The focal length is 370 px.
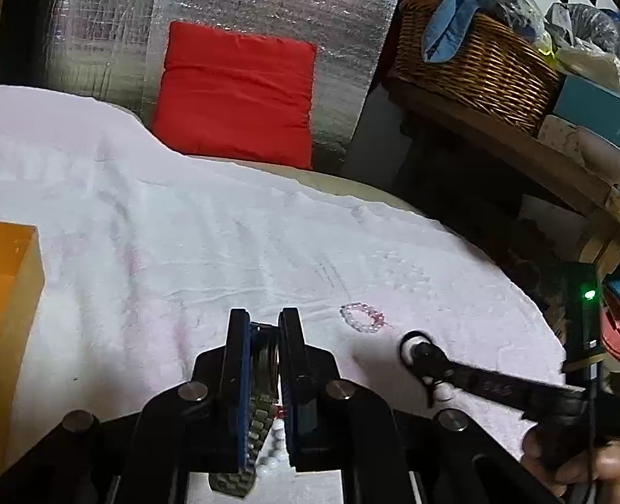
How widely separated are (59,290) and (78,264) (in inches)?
1.68

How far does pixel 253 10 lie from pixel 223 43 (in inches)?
5.62

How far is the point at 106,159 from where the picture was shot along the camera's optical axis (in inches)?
19.65

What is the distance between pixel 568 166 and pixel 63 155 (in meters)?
0.827

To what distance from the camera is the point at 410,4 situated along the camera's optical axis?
770 mm

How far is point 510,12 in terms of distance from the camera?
0.574 m

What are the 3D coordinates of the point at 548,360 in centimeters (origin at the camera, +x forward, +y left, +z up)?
(44.7, -35.7, -16.4)

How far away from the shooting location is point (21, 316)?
0.695 ft

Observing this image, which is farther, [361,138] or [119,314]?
[361,138]

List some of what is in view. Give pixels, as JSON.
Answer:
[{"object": "dangling metal watch band", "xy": [256, 419]}]

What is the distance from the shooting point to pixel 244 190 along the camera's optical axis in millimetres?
590

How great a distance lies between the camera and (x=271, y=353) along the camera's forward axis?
121mm

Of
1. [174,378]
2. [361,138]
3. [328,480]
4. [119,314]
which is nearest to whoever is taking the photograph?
[328,480]

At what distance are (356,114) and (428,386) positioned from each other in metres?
0.937

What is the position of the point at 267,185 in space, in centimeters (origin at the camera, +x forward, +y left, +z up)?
(63.3, 7.4, 11.5)

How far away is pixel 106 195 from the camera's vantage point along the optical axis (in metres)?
0.449

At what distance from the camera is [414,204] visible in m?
1.260

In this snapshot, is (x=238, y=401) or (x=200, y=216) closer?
(x=238, y=401)
